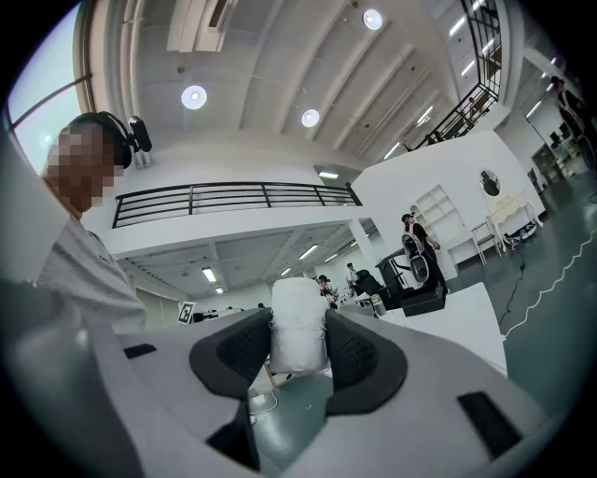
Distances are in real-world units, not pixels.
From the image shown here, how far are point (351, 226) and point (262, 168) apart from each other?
8.970 ft

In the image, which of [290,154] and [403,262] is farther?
[290,154]

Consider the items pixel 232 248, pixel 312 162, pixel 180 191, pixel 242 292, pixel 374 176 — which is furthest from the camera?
pixel 242 292

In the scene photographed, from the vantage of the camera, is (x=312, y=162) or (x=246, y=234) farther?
(x=312, y=162)

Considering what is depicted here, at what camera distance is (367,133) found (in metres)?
5.025

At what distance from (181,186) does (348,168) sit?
550.7 centimetres

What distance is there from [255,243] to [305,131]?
4463 mm

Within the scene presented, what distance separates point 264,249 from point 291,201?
1.477 meters

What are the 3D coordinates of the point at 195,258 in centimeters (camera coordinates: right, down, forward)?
(-224.8, 39.5, 259.5)

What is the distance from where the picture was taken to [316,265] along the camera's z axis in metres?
7.028

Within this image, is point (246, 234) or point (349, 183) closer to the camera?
point (246, 234)

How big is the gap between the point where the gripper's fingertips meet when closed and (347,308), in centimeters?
179.3

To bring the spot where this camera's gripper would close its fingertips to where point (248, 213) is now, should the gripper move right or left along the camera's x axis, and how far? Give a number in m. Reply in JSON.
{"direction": "left", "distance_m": 0.878}

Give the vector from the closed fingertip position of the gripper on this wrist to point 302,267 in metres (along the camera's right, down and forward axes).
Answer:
(0.109, 1.293, 6.621)

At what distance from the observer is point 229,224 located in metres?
2.077

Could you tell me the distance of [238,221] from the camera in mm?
2162

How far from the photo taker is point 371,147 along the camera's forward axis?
18.684 ft

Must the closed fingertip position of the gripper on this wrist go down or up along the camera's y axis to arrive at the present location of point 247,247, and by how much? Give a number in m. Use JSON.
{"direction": "down", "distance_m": 0.141}

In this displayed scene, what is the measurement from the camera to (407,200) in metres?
2.868

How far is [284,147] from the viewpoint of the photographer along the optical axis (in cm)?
397.9

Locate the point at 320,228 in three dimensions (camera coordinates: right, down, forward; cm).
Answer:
(55.6, -32.0, 391.1)

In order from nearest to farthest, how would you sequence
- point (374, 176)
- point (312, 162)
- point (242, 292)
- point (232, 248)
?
point (232, 248), point (374, 176), point (312, 162), point (242, 292)

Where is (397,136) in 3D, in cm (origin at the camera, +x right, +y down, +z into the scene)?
(465.2, -492.8, 505.0)

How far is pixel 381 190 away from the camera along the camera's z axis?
3437 millimetres

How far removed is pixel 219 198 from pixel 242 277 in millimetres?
3639

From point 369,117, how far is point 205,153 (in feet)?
19.936

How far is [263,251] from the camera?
147.18 inches
